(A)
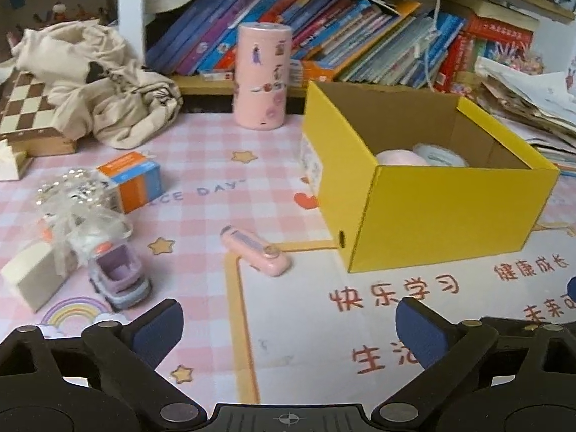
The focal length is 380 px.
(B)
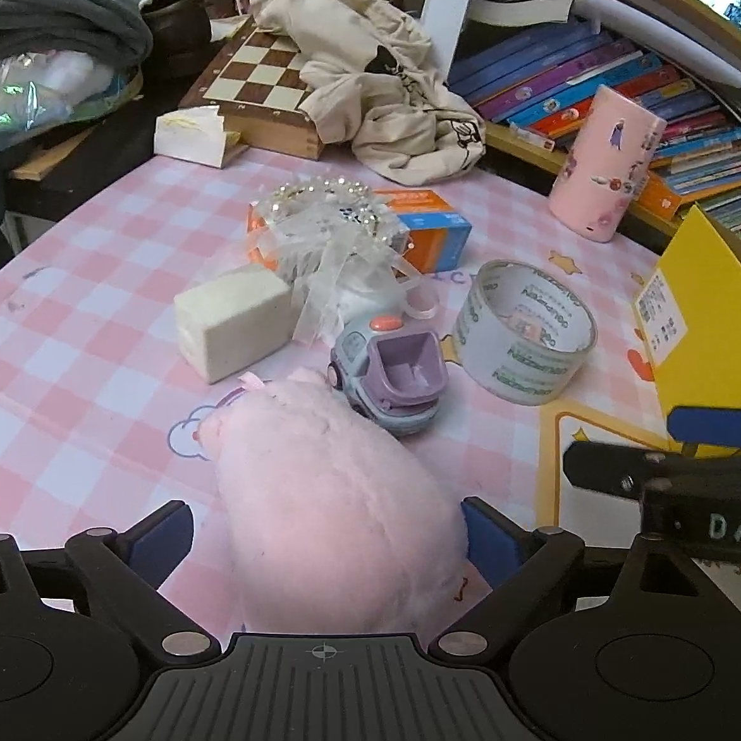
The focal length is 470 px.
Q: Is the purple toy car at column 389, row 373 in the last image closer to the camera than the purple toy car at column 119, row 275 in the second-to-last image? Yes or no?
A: yes
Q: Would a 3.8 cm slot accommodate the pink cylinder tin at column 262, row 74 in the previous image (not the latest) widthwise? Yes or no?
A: no
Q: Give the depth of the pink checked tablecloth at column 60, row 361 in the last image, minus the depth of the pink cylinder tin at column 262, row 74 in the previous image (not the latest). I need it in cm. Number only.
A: -30.9
